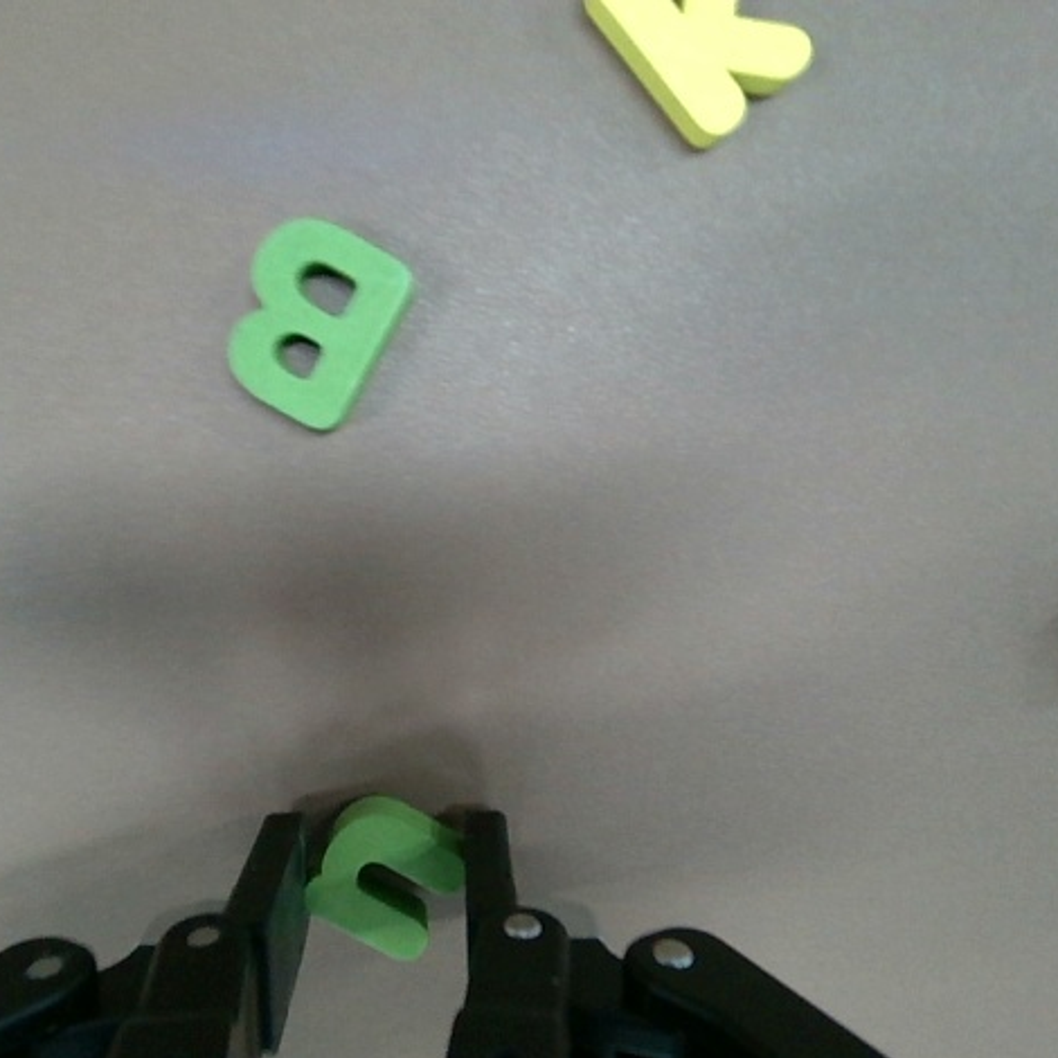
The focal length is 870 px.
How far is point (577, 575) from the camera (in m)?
0.15
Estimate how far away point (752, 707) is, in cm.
15.7
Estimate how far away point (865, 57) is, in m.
0.14
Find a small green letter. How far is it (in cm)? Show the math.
Pixel: (305, 248)
Edge pixels: (265, 404), (354, 238)
Span in pixels = √((354 - 265)² + (404 - 238)²) = 188 px
Real span ≈ 3.0 cm
Depth = focal length × real span / span in pixels = 870 × 3.0 / 188 = 13.9 cm
